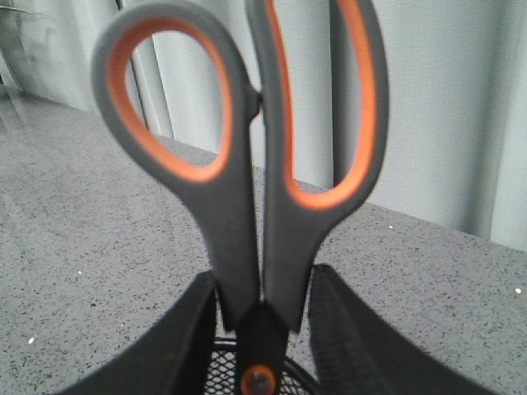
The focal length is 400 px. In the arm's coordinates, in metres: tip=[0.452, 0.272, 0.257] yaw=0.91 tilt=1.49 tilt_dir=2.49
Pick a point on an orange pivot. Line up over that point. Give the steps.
Orange pivot: at (259, 380)
Spot straight below the gripper: (269, 298)
Offset right in the image ~ -0.004 m
Offset up in the image ~ -0.014 m
Image right, in the arm's axes = (cos(yaw), sin(yaw)) = (cos(0.91), sin(0.91)) = (0.614, 0.790)
Image up, in the arm's axes = (-sin(yaw), cos(yaw)) = (-0.790, 0.614)
Move = offset right * image right + offset up * image up = -0.004 * (0.614, 0.790) + (-0.014) * (-0.790, 0.614) = (0.009, -0.012) m
New position = tip + move = (0.452, 0.272) + (0.009, -0.012) = (0.461, 0.260) m
Length of the move = sqrt(0.009**2 + (-0.012)**2) = 0.015 m
Lined up before moving (within 0.02 m)? 0.015 < 0.02, so yes
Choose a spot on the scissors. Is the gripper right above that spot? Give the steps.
Scissors: at (248, 188)
Spot straight below the gripper: (269, 298)
Offset right in the image ~ -0.002 m
Offset up in the image ~ -0.008 m (measured parallel to the ground, though from here the point appears above the landing spot)
Image right, in the arm's axes = (cos(yaw), sin(yaw)) = (cos(0.91), sin(0.91)) = (0.614, 0.790)
Image up, in the arm's axes = (-sin(yaw), cos(yaw)) = (-0.790, 0.614)
Move = offset right * image right + offset up * image up = -0.002 * (0.614, 0.790) + (-0.008) * (-0.790, 0.614) = (0.005, -0.006) m
New position = tip + move = (0.452, 0.272) + (0.005, -0.006) = (0.457, 0.266) m
Length of the move = sqrt(0.005**2 + (-0.006)**2) = 0.008 m
Lined up (within 0.02 m)? 0.008 < 0.02, so yes
